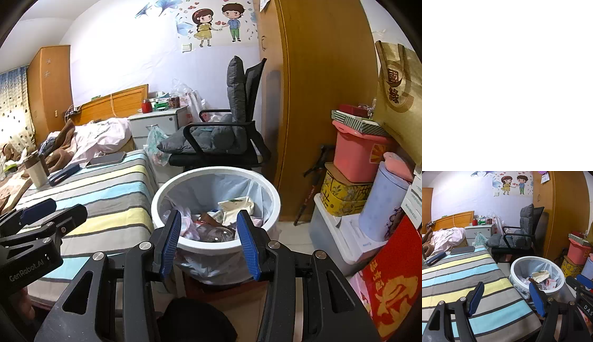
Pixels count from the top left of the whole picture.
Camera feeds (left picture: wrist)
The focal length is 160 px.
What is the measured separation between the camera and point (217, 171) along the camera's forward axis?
1.310 ft

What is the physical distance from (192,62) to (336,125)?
126.7cm

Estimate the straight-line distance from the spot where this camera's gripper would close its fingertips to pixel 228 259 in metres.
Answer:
0.14

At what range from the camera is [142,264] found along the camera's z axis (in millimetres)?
62

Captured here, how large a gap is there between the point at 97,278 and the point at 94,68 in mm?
2307

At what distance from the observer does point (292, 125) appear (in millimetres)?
586

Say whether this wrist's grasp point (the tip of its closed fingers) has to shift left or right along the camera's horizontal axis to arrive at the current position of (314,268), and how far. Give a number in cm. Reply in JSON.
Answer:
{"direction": "right", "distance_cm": 5.1}

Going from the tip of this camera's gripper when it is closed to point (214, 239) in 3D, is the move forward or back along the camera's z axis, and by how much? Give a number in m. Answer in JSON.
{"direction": "forward", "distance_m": 0.143}

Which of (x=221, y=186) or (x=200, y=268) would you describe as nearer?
(x=200, y=268)

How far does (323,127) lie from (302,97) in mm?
159

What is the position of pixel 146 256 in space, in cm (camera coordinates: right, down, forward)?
(-3.0, 4.0, 6.9)

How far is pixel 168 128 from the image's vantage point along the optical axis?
1.05m

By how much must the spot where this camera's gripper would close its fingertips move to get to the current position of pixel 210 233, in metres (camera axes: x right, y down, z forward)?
(0.005, 0.072, 0.154)

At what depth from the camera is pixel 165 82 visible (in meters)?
1.33

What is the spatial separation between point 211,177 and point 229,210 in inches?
3.55

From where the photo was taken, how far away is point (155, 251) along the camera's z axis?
73 millimetres

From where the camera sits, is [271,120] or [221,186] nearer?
[221,186]

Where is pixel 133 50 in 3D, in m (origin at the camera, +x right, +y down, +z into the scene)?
(-0.763, -1.298, 1.196)

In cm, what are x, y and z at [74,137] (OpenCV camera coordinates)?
(-130.7, -36.3, 118.3)

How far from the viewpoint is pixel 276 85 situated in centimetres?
63.4

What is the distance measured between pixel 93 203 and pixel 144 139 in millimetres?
905

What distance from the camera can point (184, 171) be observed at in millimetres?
832

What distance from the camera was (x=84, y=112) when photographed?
5.026ft

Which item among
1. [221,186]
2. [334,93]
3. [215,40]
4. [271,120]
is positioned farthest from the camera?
[215,40]

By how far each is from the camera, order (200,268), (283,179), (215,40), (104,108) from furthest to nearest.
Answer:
(104,108), (215,40), (283,179), (200,268)

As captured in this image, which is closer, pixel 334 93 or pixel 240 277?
pixel 240 277

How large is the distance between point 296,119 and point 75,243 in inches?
31.00
